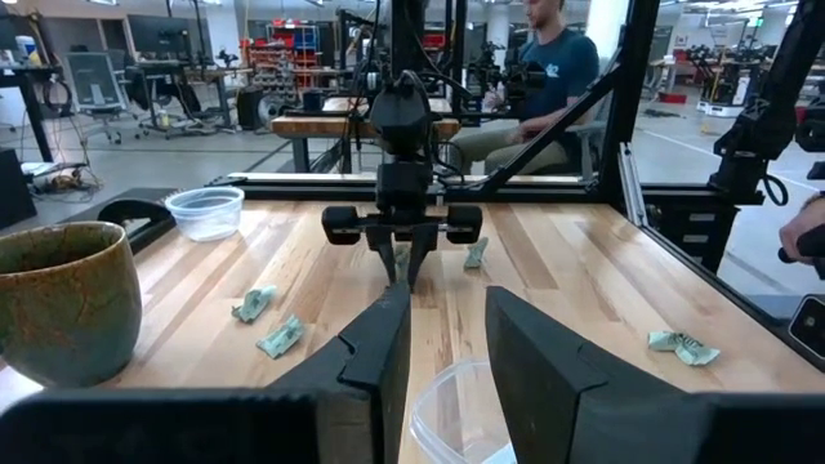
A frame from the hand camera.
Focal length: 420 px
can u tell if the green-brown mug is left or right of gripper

left

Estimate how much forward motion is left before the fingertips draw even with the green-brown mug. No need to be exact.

158 millimeters

